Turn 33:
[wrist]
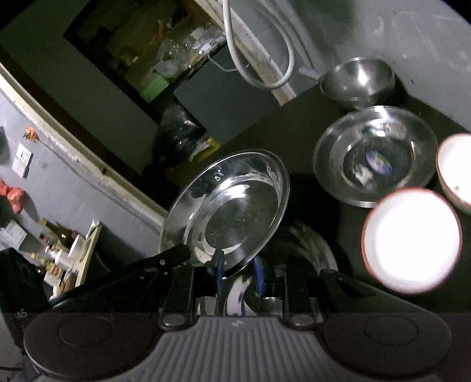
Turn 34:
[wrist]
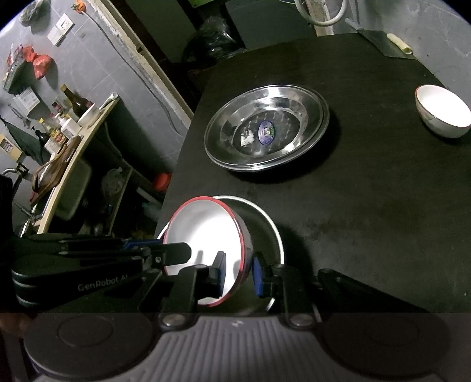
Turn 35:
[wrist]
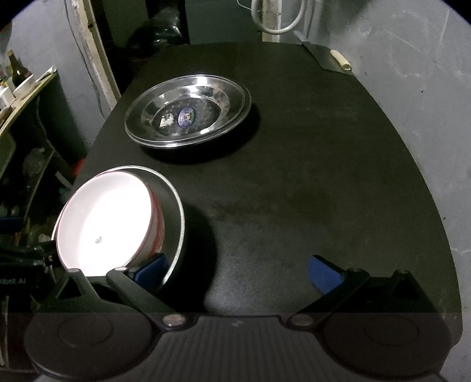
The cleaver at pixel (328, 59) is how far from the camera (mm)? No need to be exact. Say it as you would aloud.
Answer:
Four hundred fourteen millimetres
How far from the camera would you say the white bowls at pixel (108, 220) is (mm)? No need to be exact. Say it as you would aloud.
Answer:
One hundred thirty-five millimetres
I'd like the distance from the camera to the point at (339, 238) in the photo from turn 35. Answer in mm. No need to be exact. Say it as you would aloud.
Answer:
One hundred ninety-one millimetres
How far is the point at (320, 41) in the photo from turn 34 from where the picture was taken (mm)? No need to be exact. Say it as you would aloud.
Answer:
Four hundred two millimetres
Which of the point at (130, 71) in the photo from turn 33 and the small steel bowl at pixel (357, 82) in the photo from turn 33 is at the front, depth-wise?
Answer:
The small steel bowl at pixel (357, 82) in the photo from turn 33
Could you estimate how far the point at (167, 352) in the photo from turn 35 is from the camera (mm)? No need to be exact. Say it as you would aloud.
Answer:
Forty-one millimetres
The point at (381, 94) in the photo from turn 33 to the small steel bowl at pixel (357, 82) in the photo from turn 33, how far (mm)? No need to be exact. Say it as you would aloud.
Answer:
Sixty-nine millimetres
